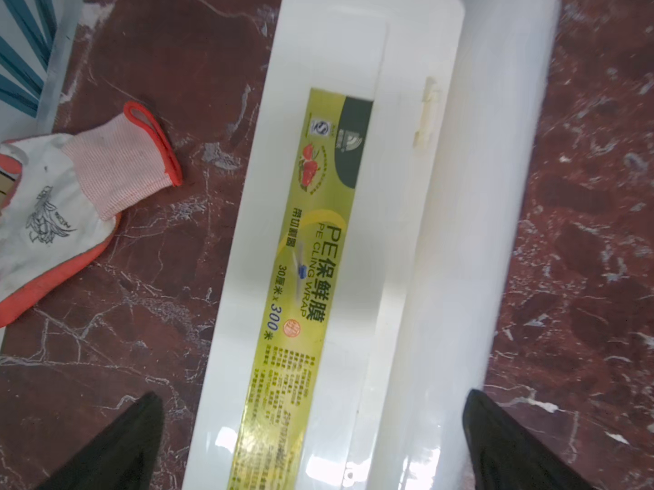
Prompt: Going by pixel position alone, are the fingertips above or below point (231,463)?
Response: Above

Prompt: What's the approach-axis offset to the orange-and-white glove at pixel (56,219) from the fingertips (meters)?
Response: Approximately 0.144 m

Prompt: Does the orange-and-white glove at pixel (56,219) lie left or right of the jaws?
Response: Left

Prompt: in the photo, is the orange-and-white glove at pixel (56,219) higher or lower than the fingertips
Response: Higher

